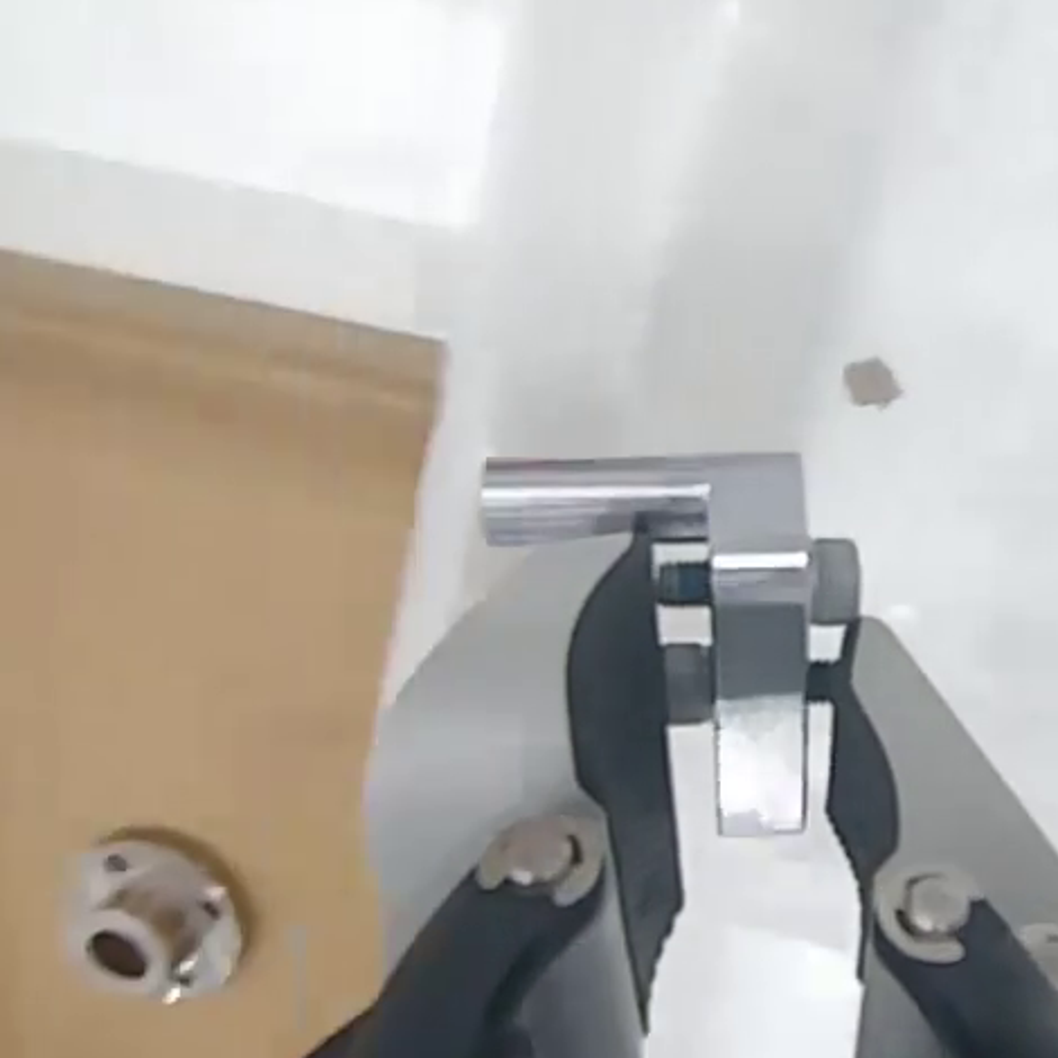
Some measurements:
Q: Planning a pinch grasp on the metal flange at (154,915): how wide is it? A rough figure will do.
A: 5 cm
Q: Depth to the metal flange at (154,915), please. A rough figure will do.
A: 31 cm
